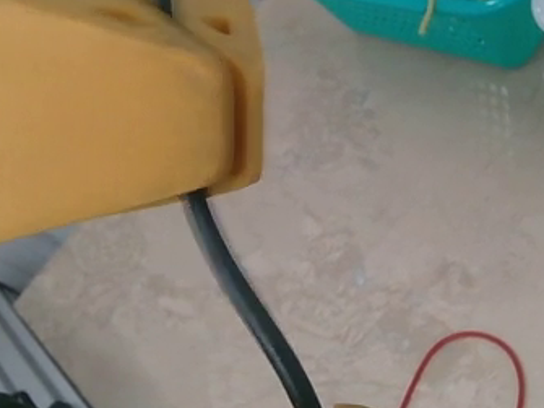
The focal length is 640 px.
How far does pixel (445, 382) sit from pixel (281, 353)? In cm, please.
35.3cm
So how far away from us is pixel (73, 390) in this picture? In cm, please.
57.5cm
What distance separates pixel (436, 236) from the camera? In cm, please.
46.1cm
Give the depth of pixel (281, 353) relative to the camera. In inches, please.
3.2in
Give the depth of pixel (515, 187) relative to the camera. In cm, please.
44.7cm
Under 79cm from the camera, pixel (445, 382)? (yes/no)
Yes
